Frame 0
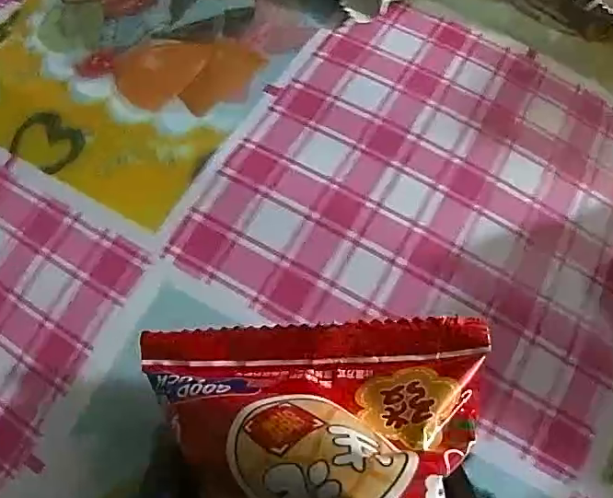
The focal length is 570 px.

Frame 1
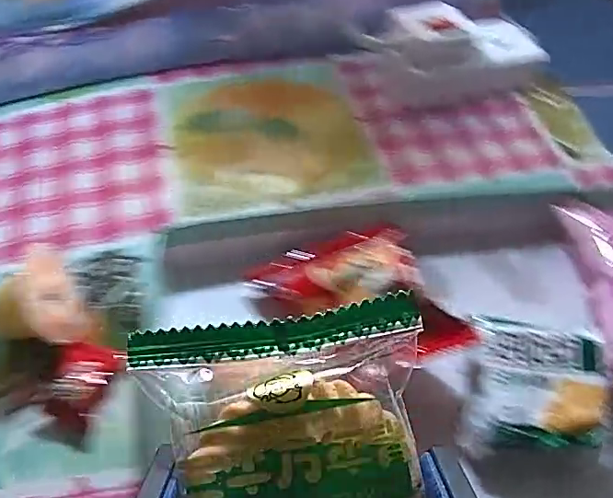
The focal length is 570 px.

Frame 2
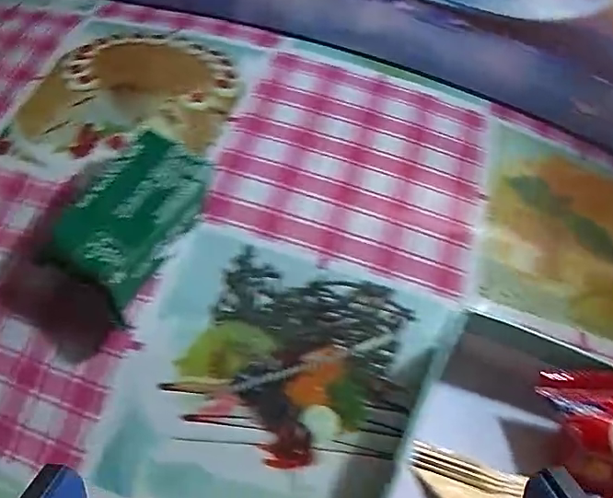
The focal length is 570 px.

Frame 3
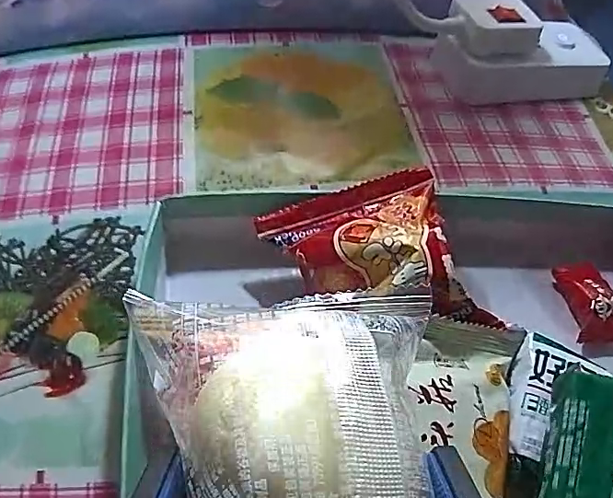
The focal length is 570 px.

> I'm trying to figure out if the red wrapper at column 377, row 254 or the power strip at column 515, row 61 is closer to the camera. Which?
red wrapper
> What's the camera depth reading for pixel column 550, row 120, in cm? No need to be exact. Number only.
32
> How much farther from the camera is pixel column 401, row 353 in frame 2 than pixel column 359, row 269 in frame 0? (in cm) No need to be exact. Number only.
8
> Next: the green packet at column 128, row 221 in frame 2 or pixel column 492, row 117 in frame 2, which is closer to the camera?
green packet at column 128, row 221 in frame 2
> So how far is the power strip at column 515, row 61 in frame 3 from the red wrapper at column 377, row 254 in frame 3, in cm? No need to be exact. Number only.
18
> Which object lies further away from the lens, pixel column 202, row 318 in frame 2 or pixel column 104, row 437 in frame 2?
pixel column 202, row 318 in frame 2
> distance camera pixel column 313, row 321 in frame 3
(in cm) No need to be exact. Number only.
13
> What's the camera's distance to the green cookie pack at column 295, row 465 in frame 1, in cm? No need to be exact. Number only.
10
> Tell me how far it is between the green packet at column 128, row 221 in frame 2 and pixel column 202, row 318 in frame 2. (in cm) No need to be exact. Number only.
5
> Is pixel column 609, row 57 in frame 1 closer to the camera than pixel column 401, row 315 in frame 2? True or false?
false
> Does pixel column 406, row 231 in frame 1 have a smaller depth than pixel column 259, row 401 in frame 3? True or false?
false
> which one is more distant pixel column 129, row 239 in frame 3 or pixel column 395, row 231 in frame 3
pixel column 129, row 239 in frame 3
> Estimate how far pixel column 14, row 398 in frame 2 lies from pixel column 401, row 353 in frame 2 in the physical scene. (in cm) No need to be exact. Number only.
16
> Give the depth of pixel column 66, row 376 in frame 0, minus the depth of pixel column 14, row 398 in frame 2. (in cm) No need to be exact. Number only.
-6
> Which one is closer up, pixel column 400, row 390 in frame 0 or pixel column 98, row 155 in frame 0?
pixel column 400, row 390 in frame 0
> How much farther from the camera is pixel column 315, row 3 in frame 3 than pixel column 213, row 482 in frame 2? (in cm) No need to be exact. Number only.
14
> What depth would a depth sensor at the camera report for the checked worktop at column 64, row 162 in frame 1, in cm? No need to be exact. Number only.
32
